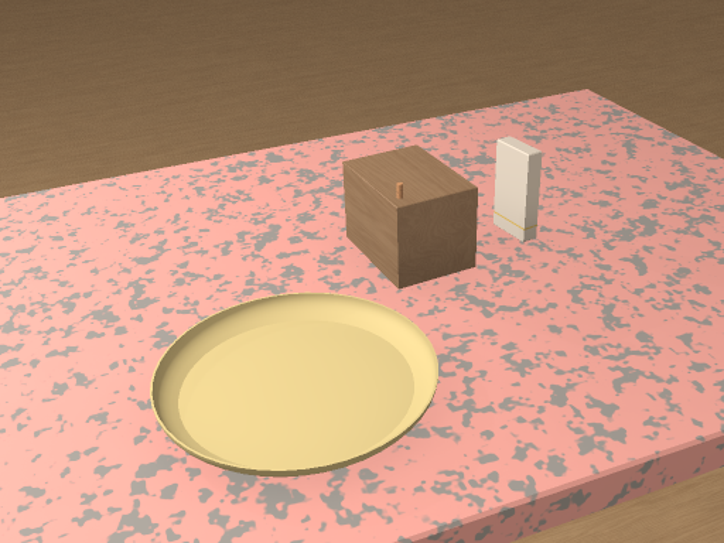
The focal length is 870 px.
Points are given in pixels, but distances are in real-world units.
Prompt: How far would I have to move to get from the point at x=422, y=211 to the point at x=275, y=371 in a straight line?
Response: 156 millimeters

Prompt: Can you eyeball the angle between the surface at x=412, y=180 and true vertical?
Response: 90°

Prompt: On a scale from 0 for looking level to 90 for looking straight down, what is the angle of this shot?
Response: 31°

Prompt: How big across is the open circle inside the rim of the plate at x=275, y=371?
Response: 171 millimeters

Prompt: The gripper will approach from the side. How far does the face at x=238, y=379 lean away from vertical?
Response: 90°

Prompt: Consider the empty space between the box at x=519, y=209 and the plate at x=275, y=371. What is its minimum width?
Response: 156 millimeters

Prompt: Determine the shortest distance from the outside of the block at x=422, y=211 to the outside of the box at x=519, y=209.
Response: 48 millimeters

